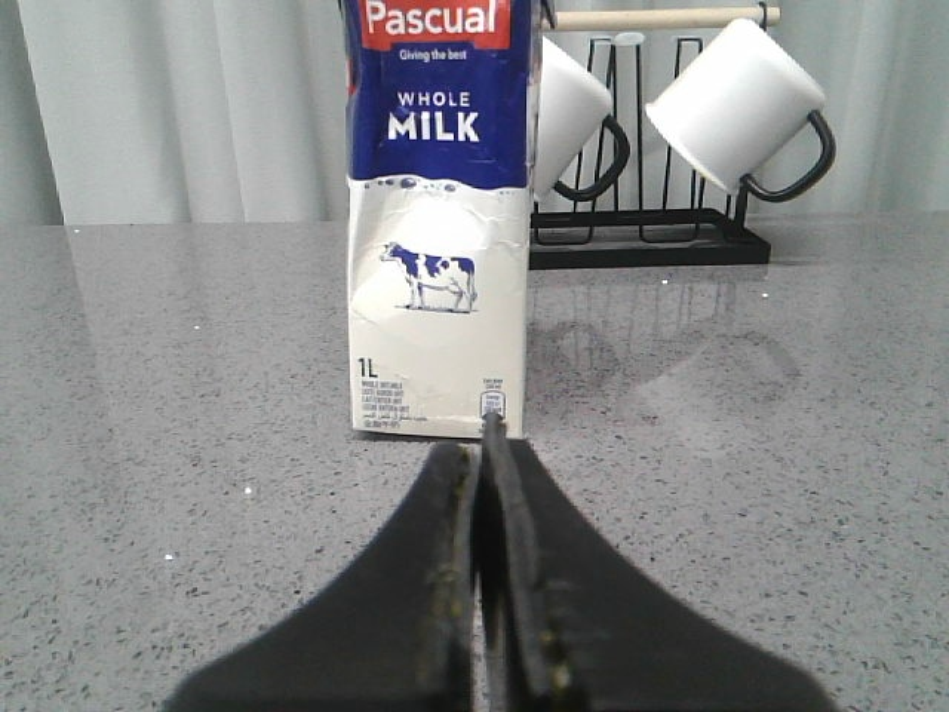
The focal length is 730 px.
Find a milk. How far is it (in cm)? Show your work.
Location: (436, 221)
Opposite edges: (349, 219), (530, 219)
Span in the image = 530 − 349 = 181 px
Physical span ≈ 7.1 cm
Depth = focal length × physical span / span in the image = 730 × 7.1 / 181 = 28.6 cm
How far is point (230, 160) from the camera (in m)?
0.71
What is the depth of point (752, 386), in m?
0.36
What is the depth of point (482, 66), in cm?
25.7
